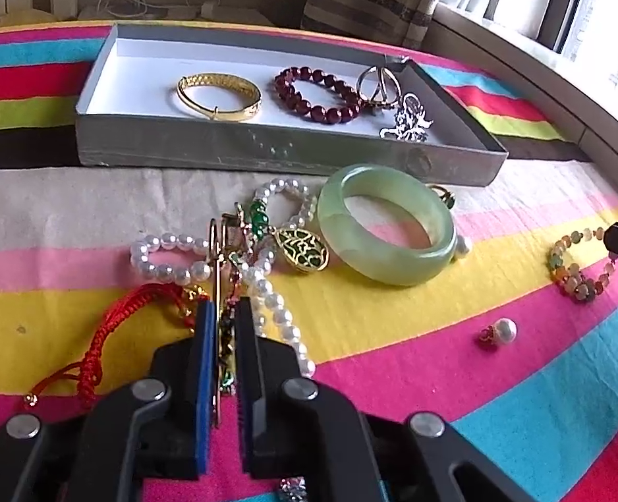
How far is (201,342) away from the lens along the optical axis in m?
0.097

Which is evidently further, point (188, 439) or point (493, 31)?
point (493, 31)

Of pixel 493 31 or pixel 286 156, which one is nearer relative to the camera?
pixel 286 156

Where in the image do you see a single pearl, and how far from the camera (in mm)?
[506,330], 185 mm

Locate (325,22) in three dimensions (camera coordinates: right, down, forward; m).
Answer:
(0.060, -0.537, 0.859)

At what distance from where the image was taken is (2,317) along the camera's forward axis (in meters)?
0.125

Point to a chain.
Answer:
(226, 344)

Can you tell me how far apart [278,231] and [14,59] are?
11.88 inches

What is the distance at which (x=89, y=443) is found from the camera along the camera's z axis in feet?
0.192

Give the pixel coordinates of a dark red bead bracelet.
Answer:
[315,94]

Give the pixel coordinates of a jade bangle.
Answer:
(388, 232)

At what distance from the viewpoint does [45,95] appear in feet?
0.770

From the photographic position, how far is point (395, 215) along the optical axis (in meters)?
0.239

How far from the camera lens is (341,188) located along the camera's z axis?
0.690ft

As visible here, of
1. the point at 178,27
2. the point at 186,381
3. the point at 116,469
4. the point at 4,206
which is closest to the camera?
the point at 116,469

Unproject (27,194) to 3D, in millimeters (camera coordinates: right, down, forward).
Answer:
(-142, -27, 169)

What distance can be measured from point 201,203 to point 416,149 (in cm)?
13.8

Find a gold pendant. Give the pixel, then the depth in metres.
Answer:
(302, 250), 0.188 metres

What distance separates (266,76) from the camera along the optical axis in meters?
0.327

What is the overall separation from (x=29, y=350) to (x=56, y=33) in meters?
0.366

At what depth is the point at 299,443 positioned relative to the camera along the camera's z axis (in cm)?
7.4

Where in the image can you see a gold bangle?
(219, 96)

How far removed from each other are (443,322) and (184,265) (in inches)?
4.98
